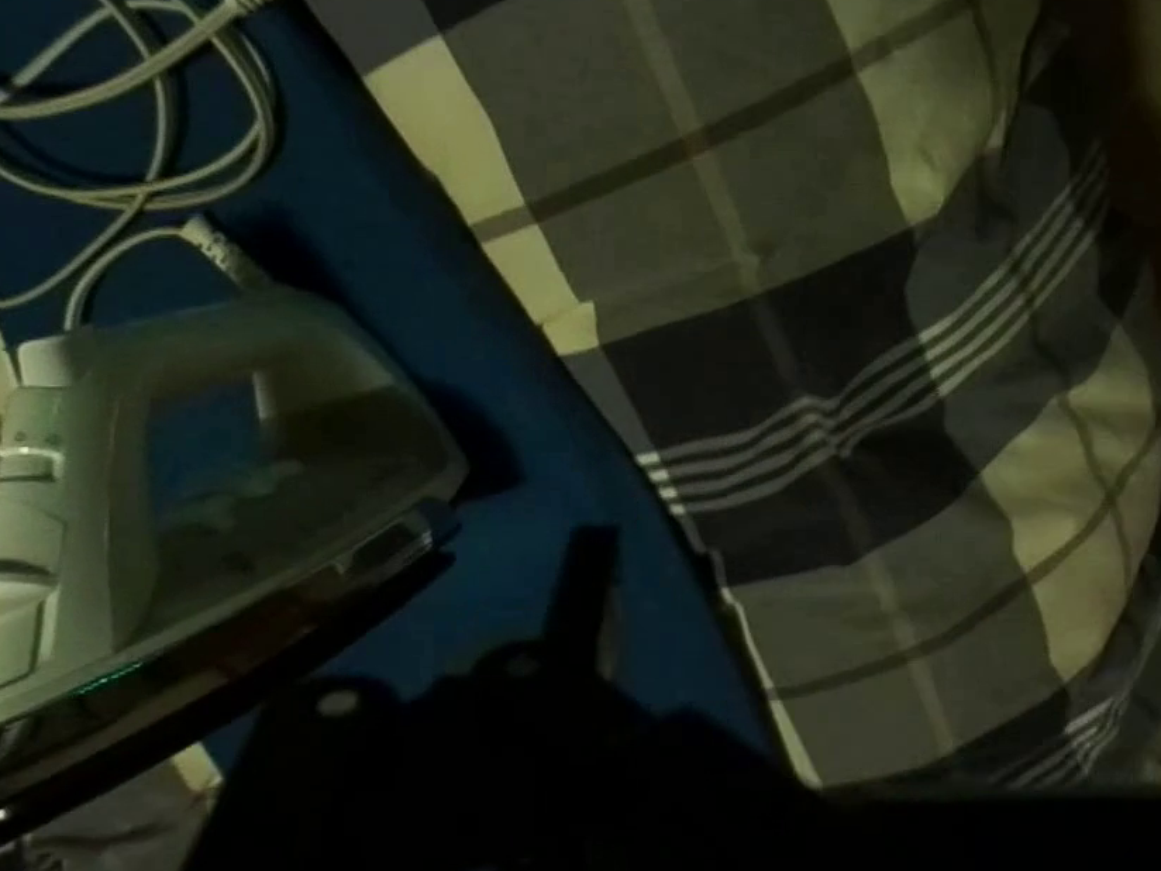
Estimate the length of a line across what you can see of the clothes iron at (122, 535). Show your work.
Actual size ≈ 12.8 cm
Endpoints: (18, 369), (235, 714)
Size in the image = √((235 - 18)² + (714 - 369)²) = 408 px
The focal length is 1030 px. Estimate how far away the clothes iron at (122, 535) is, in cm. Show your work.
Distance from the camera = focal length × actual size / size in the image = 1030 × 12.8 / 408 = 32.3 cm
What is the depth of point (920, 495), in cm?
51.0
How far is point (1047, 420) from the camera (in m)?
0.529
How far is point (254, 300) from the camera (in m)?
0.426
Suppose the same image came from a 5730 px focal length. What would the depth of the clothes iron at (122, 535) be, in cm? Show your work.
Distance from the camera = focal length × actual size / size in the image = 5730 × 12.8 / 408 = 179.8 cm
